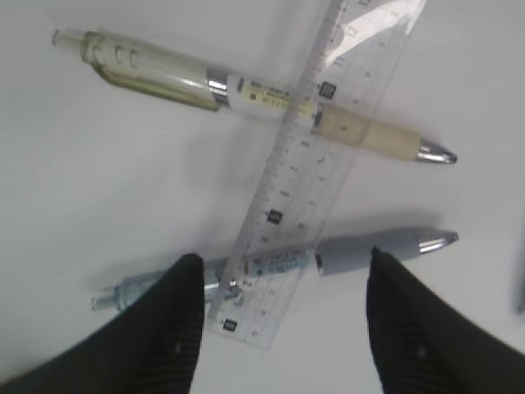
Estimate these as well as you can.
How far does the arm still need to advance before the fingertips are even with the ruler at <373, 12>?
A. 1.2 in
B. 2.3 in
B. 2.3 in

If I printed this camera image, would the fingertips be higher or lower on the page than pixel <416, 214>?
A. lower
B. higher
A. lower

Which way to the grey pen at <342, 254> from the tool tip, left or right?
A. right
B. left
A. right

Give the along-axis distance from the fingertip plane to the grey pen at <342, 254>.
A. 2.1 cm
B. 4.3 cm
B. 4.3 cm

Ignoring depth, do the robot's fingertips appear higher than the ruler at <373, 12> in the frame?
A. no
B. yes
A. no

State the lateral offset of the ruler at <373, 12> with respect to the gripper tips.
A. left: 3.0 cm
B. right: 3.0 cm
B. right: 3.0 cm

